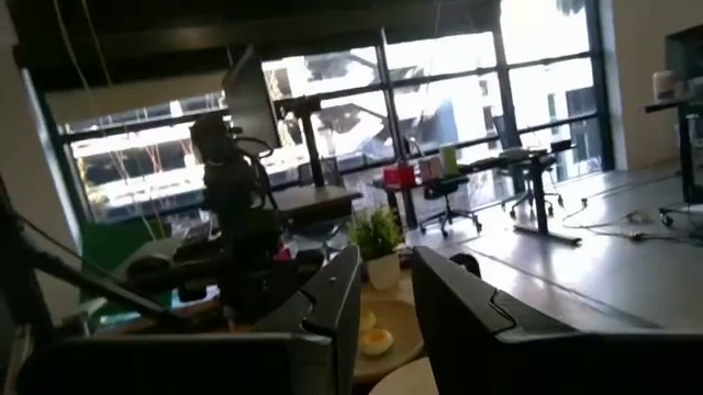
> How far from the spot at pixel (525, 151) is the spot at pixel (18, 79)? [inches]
151.0 in
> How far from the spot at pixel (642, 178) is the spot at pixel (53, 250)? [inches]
213.8 in
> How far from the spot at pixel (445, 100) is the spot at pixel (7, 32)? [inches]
149.6 in
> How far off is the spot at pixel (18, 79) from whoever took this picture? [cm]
247.4 cm
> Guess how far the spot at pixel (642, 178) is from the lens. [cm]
429.1 cm
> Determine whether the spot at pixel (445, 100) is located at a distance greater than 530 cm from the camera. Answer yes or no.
no
